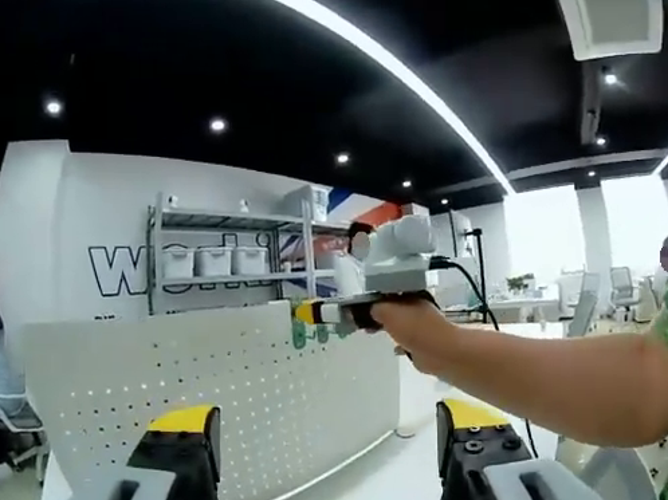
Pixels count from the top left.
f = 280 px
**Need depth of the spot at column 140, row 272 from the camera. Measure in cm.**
In camera coordinates, the spot at column 140, row 272 has a depth of 218.8 centimetres.

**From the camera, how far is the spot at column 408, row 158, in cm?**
In camera coordinates, the spot at column 408, row 158 has a depth of 403.1 centimetres.

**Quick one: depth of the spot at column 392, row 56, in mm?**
Relative to the camera, the spot at column 392, row 56 sits at a depth of 1539 millimetres.

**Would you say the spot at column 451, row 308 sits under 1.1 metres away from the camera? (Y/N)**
N

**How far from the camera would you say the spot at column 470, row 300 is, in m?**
Looking through the camera, the spot at column 470, row 300 is about 2.050 metres away.

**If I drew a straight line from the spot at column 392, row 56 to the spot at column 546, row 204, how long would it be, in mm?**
A string stretched from the spot at column 392, row 56 to the spot at column 546, row 204 would measure 4969 millimetres.

